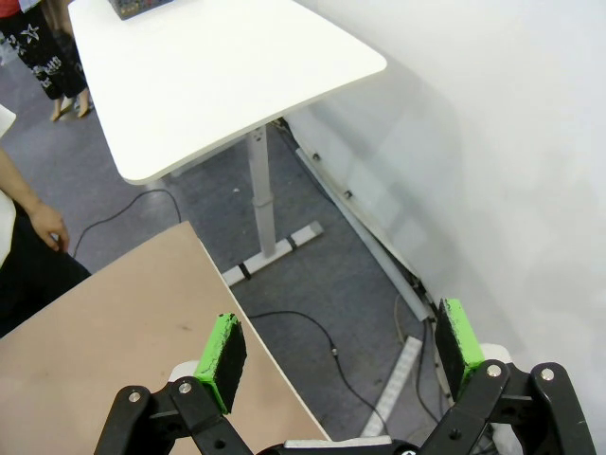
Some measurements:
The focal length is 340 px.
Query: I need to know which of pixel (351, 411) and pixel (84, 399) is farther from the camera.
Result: Pixel (351, 411).
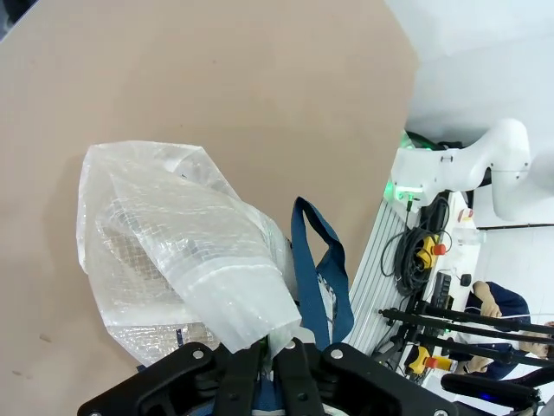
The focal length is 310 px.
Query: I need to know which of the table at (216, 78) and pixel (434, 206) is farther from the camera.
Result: Pixel (434, 206).
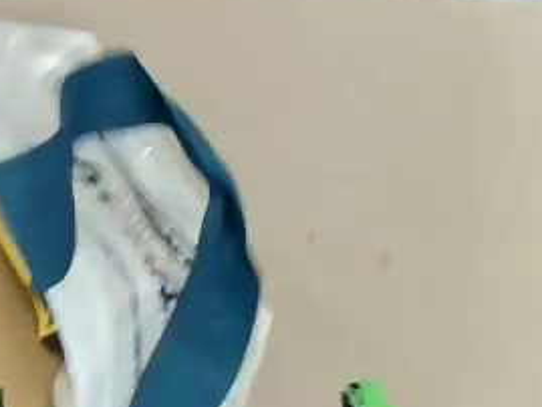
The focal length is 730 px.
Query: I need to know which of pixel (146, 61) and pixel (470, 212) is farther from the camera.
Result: Pixel (470, 212).
